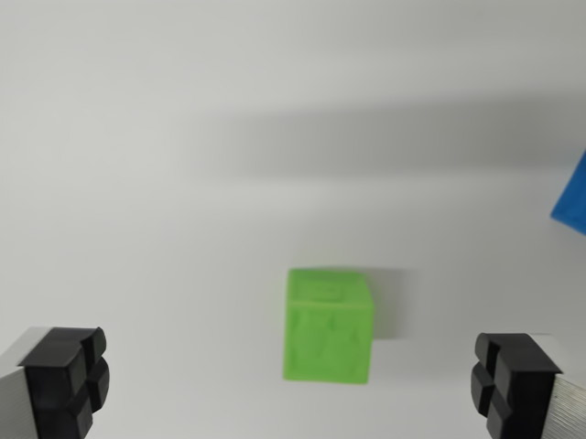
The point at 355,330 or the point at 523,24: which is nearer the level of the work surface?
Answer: point at 523,24
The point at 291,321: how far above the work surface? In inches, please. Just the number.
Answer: 2.1
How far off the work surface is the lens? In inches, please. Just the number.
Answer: 12.1
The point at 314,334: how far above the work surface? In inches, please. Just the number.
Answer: 2.1
